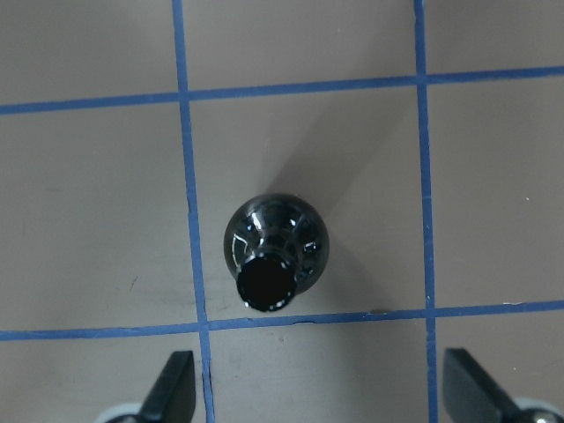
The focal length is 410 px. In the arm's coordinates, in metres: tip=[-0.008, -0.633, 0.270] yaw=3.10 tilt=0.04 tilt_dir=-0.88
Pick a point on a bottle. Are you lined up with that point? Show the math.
Bottle: pixel (283, 264)
Going straight down, the gripper lands at: (308, 287)
Gap right in the picture ≈ -0.013 m
Gap up in the picture ≈ 0.032 m
Picture right, in the arm's axes = (cos(yaw), sin(yaw)) = (cos(3.10), sin(3.10)) = (-0.999, 0.042)
Picture up, in the arm's axes = (-sin(yaw), cos(yaw)) = (-0.042, -0.999)
Move = gap right × picture right + gap up × picture up = -0.013 × (-0.999, 0.042) + 0.032 × (-0.042, -0.999) = (0.012, -0.033) m
Target = tip + move = (-0.008, -0.633) + (0.012, -0.033) = (0.004, -0.666) m
Length of the move = √(0.012² + (-0.033)²) = 0.035 m
Lined up (within 0.02 m)? 0.035 ≥ 0.02, so no
